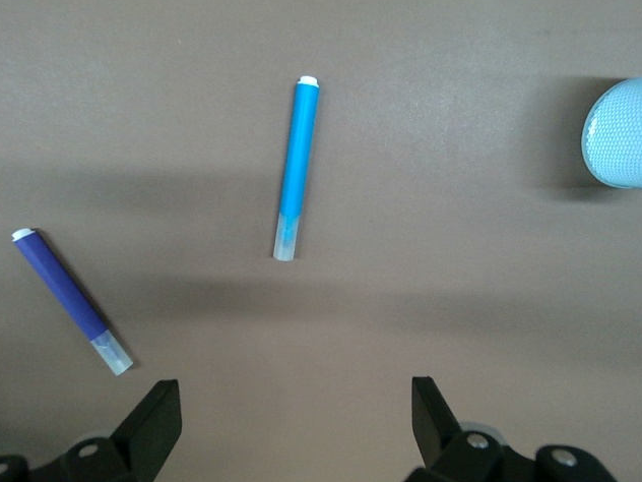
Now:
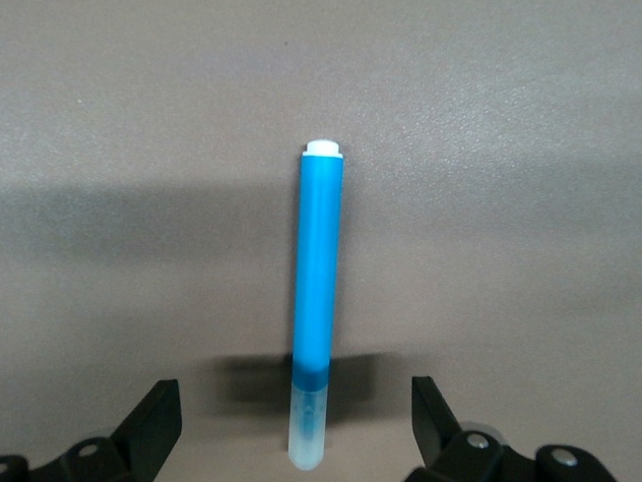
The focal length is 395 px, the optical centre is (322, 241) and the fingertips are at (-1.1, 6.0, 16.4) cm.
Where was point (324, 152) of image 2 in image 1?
[308, 82]
